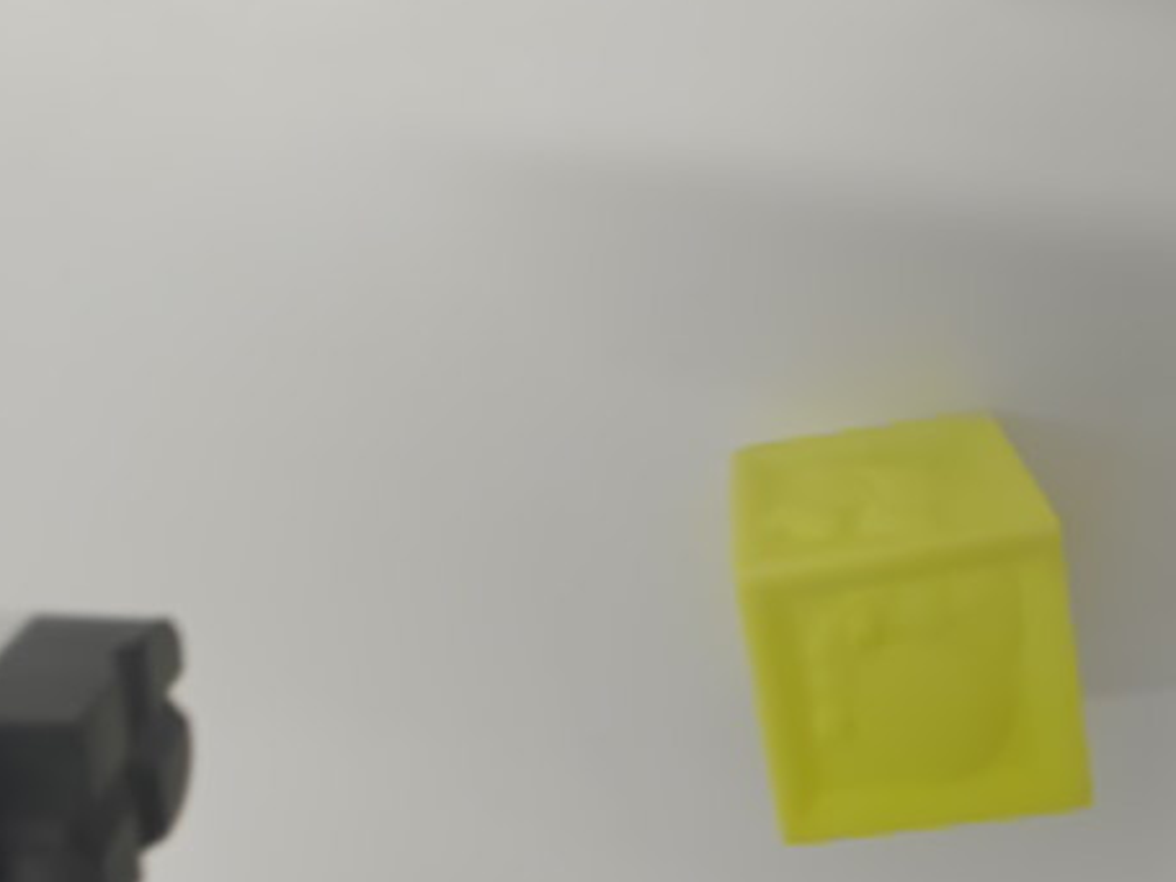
the yellow cube aperture needed (millimetres):
53
distance camera to the yellow cube (millimetres):
218
